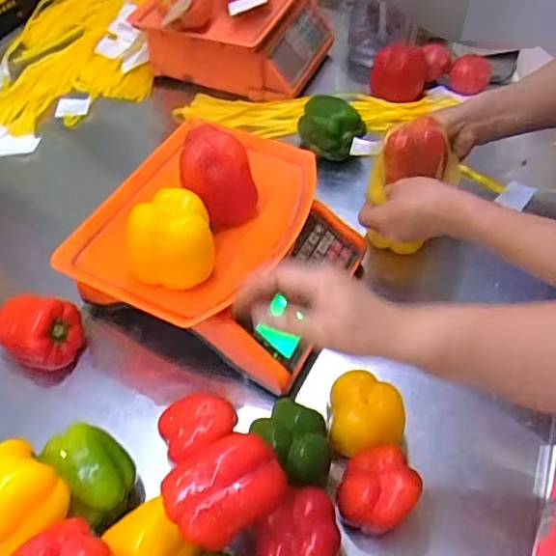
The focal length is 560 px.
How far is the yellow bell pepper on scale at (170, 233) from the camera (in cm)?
56.4
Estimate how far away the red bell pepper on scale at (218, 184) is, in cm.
61.0
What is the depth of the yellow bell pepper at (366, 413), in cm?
55.6
